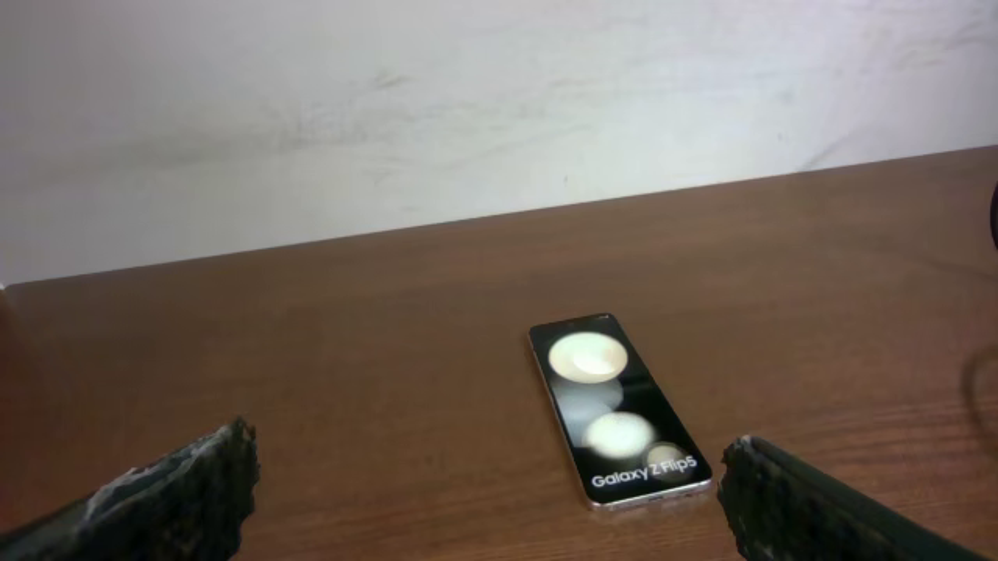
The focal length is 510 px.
How far ahead of the fingertips is the phone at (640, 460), measured along the gripper's pointing direction in m? Tell me briefly.

0.143 m.

For the next grasp on the phone, shift left or shift right? Tell me briefly.

Right, that's it.

